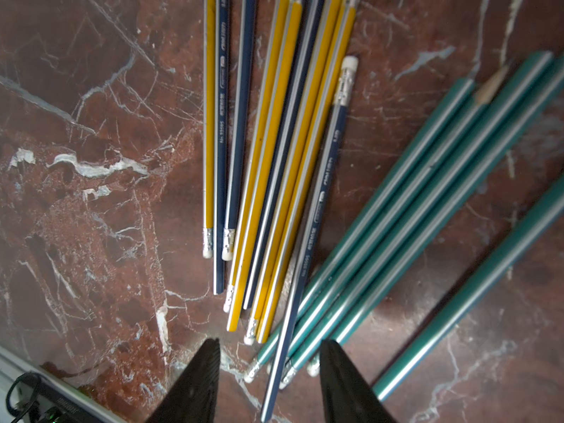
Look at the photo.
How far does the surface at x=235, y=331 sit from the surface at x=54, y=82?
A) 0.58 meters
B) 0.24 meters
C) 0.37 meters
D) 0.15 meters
B
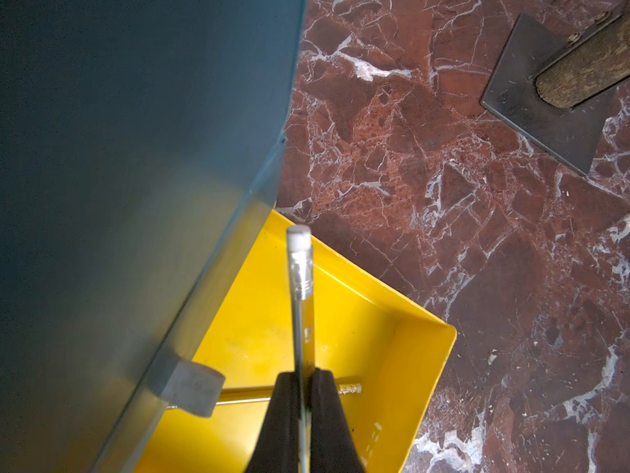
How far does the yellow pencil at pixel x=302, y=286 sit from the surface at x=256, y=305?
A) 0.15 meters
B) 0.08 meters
A
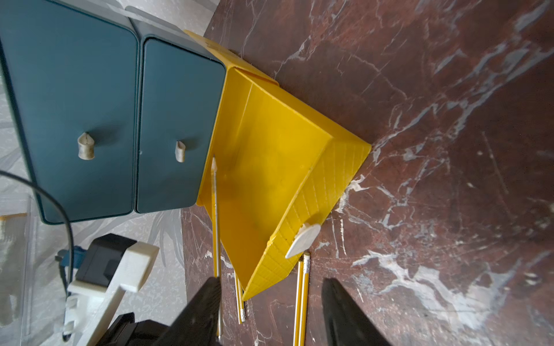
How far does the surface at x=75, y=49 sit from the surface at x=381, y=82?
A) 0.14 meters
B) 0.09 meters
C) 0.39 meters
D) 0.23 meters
D
